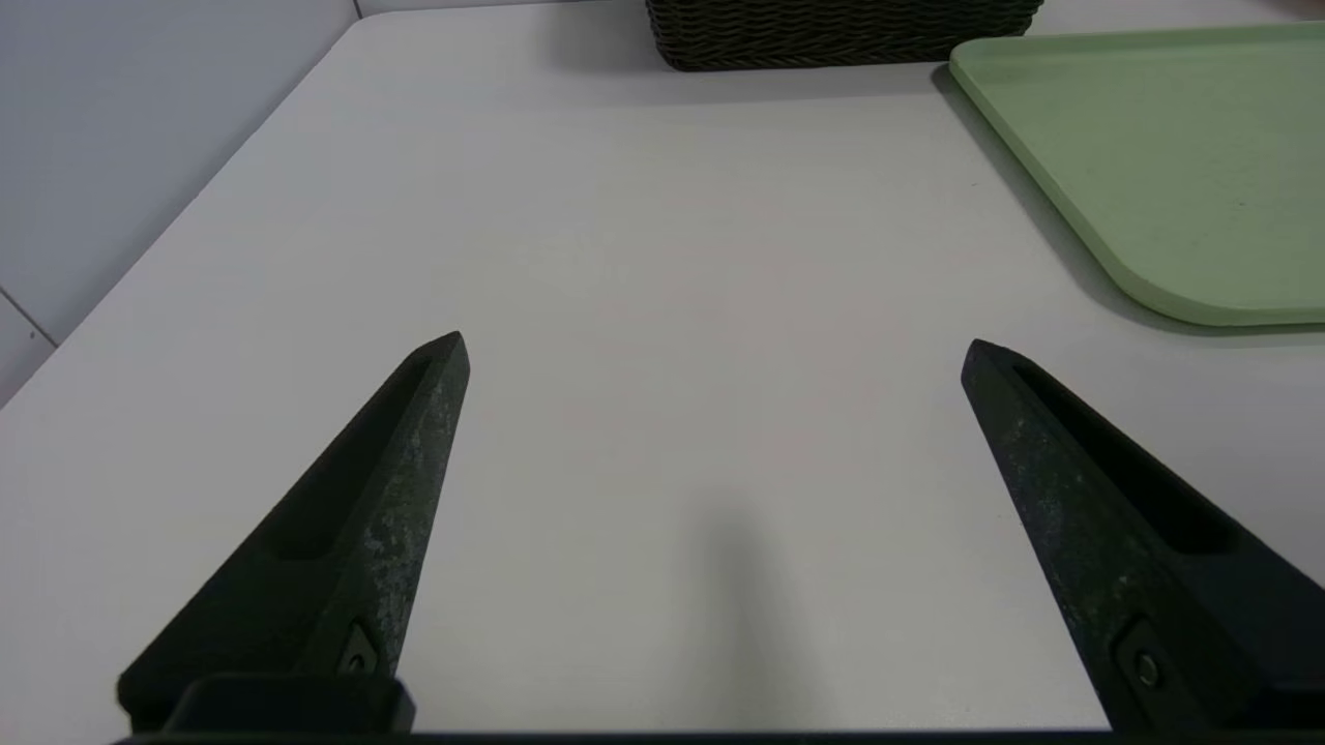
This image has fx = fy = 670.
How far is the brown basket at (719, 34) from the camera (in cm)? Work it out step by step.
Real size ≈ 22.2 cm
Edges: (654, 35), (1005, 35)
Size in the image = 1005 − 654 = 351 px
Depth = focal length × real size / size in the image = 670 × 22.2 / 351 = 42.4 cm
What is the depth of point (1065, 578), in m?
0.092
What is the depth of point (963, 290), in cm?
26.7
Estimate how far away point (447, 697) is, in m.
0.165
